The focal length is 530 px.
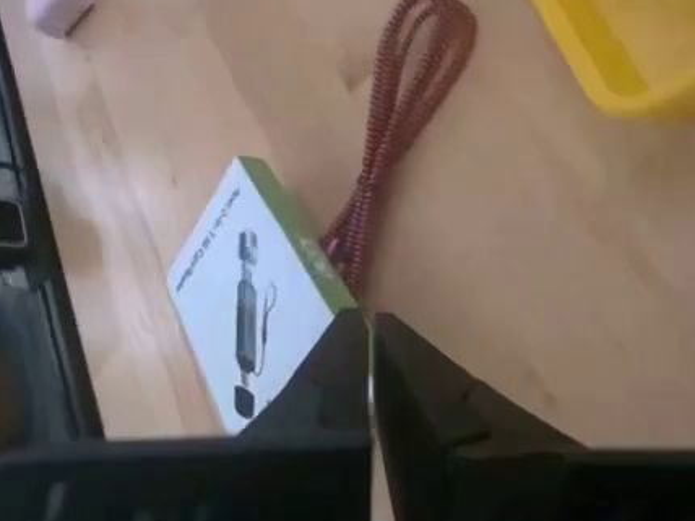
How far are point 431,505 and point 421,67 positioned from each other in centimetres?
17.0

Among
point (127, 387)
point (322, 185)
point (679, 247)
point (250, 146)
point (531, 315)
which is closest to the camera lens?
point (679, 247)

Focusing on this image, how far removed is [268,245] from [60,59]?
1.105ft

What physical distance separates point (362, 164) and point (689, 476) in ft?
0.652

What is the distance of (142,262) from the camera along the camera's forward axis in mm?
315

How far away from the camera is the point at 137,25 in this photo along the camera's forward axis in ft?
1.168

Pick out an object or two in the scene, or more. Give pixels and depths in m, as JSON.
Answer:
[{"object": "box", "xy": [249, 286], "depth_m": 0.214}]

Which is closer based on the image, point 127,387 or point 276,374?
point 276,374

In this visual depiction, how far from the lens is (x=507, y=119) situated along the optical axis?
0.191 meters

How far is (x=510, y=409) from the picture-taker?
6.6 centimetres

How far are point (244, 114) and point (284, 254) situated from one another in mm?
110

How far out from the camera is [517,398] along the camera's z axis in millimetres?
177

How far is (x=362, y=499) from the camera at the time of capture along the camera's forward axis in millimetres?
37

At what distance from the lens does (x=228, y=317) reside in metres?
0.221

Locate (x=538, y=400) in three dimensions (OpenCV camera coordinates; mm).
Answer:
(62, 45, 173)

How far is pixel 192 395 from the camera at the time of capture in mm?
272

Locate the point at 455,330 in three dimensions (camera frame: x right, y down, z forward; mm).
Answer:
(39, 25, 192)

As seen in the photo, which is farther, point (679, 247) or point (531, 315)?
point (531, 315)
